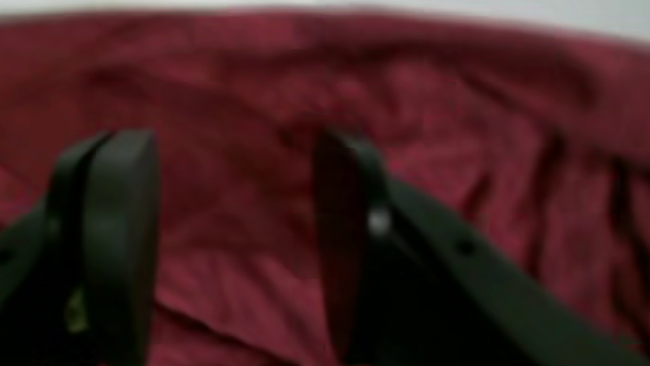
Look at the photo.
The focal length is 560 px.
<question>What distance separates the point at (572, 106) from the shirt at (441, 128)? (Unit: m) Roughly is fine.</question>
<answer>~0.04m</answer>
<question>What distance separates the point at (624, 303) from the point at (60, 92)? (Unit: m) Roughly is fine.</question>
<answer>~0.22m</answer>
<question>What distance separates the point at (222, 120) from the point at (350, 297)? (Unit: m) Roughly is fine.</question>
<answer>~0.13m</answer>
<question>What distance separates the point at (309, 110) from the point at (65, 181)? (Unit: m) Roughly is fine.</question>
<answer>~0.12m</answer>
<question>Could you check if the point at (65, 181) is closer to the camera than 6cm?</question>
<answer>No</answer>
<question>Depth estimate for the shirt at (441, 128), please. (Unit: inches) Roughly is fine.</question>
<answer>Around 7in.</answer>
